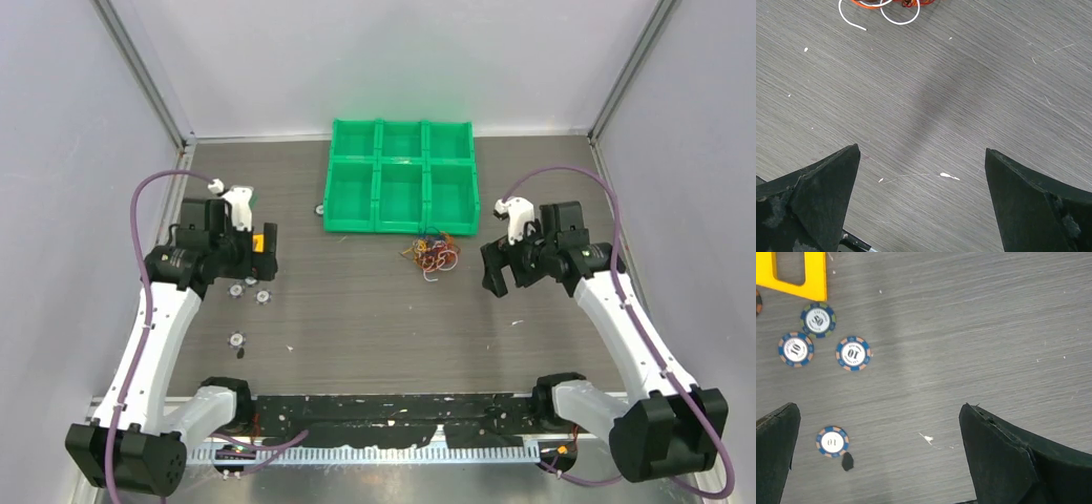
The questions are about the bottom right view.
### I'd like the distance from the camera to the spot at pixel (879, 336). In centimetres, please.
Close to 31.7 cm.

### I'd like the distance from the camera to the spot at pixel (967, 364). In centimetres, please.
Close to 34.3 cm.

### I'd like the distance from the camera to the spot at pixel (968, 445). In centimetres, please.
Close to 14.0 cm.

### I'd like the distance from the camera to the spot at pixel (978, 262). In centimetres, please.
Close to 32.2 cm.

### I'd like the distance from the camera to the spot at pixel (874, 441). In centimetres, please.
Close to 34.0 cm.

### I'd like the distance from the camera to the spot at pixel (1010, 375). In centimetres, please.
Close to 35.6 cm.

